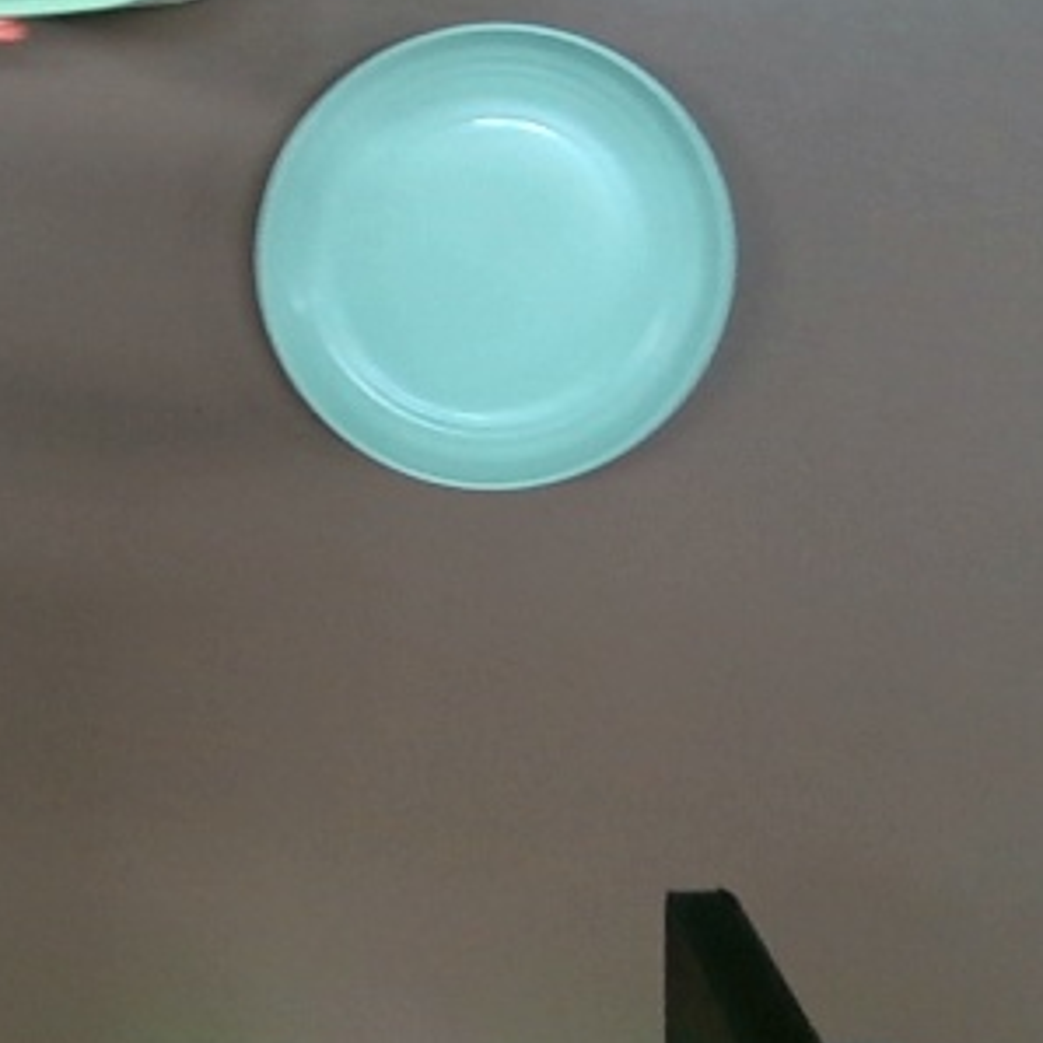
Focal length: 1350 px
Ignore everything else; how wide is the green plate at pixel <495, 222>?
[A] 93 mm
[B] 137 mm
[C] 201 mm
[C]
